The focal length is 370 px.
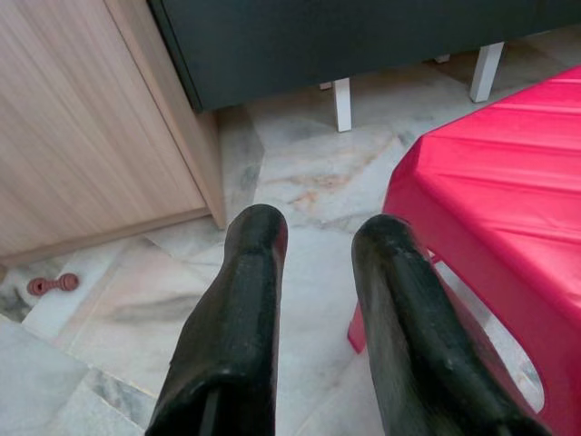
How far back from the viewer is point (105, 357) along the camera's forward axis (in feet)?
2.31

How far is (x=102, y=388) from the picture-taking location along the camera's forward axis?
668 millimetres

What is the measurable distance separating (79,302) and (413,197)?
30.17 inches

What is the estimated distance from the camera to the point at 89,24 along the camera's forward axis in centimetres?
50.3

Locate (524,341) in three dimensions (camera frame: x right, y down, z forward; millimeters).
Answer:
(156, 86, 249)

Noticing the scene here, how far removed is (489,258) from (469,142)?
0.374ft

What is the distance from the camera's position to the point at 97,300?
790 mm

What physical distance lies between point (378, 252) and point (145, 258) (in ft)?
2.77

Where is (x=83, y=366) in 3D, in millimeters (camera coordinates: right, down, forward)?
(-398, 288, 699)

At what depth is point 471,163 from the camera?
0.983ft

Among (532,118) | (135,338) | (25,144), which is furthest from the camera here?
(135,338)

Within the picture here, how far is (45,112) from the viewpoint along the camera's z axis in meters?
0.58

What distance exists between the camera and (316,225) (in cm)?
83.2

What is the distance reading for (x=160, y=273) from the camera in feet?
2.65

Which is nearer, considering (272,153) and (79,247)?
(79,247)

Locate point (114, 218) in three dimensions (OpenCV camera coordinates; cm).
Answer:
(-37.5, 0.8, 77.5)

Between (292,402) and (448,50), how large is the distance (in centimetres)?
78.3

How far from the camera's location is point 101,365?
69.5cm

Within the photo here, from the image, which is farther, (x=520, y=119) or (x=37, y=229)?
(x=37, y=229)

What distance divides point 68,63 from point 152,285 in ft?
1.49

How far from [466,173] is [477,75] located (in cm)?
82.7

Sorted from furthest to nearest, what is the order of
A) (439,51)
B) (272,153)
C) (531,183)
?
(272,153)
(439,51)
(531,183)

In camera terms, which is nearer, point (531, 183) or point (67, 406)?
point (531, 183)
